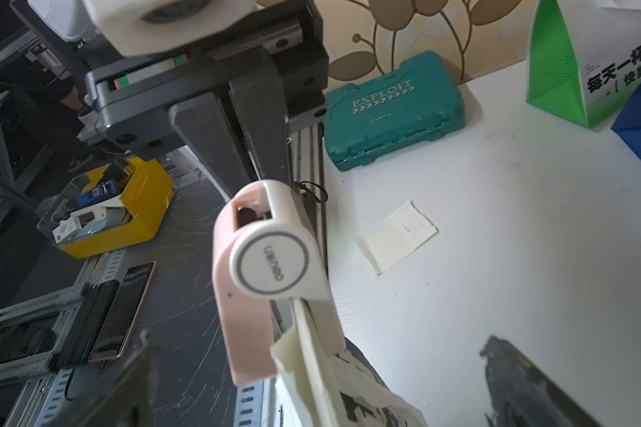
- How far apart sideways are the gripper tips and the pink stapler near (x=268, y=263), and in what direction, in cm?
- Maybe 1.4 centimeters to the left.
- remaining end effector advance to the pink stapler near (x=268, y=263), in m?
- Something like 0.014 meters.
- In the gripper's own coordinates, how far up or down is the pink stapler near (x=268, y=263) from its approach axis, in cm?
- Move 2.2 centimeters up.
